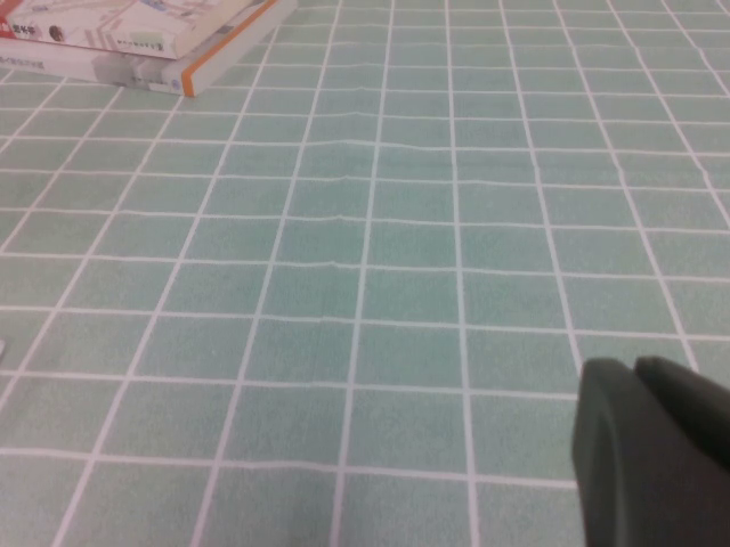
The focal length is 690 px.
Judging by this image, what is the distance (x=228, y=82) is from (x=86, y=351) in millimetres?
275

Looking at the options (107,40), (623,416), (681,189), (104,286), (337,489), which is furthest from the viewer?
(107,40)

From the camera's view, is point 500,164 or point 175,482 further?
point 500,164

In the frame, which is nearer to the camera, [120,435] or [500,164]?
[120,435]

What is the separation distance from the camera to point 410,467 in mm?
255

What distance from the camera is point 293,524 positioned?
0.240m

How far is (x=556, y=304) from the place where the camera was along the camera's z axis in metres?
0.321

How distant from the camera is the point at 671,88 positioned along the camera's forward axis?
0.485 metres

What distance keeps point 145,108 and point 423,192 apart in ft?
0.713

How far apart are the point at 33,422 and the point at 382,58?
0.378 metres

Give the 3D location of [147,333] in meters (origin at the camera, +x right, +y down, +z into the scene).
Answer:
(-0.094, 0.024, 0.314)

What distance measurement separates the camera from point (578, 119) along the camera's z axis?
17.90 inches

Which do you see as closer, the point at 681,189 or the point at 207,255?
the point at 207,255

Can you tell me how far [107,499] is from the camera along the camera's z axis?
9.82 inches

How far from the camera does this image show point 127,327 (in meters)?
0.317

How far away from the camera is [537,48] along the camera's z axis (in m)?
0.543

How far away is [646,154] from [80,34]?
403mm

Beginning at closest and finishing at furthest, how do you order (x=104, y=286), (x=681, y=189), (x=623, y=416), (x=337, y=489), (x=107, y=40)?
(x=623, y=416), (x=337, y=489), (x=104, y=286), (x=681, y=189), (x=107, y=40)

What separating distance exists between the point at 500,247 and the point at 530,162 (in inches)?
3.45

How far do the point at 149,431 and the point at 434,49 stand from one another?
39.3cm

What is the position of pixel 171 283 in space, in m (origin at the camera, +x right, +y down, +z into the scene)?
(-0.091, 0.001, 0.340)

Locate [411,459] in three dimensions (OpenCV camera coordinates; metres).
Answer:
(0.021, 0.067, 0.258)

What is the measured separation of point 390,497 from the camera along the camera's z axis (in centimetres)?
24.6
